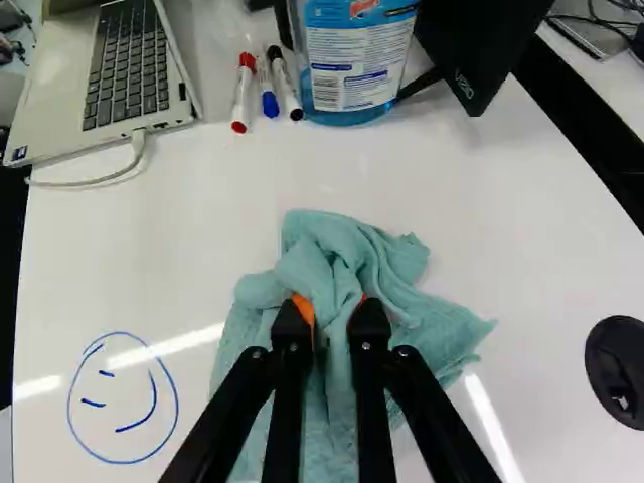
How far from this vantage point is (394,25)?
7.66 inches

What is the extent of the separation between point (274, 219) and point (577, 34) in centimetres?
50.0

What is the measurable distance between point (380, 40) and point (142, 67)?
30.6cm

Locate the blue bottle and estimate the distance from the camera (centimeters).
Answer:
[352,60], 21.1 centimeters

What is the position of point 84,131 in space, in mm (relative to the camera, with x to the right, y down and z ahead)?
(-284, -138, 268)

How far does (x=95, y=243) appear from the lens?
23.3 cm

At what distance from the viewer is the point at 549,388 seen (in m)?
0.188

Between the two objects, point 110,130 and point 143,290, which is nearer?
point 143,290

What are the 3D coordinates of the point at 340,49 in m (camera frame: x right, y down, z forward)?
(0.008, -0.172, 0.203)

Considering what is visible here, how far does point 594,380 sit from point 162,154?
46.4 cm

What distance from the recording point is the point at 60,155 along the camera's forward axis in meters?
0.262

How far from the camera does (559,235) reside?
232 millimetres

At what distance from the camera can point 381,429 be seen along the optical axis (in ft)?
0.295

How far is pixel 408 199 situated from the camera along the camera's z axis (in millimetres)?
247

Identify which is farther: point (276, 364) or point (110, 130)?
point (110, 130)

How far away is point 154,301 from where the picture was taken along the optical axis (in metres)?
0.213

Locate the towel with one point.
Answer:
(433,322)

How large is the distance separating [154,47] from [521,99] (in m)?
0.482

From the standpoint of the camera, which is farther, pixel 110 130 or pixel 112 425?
pixel 110 130
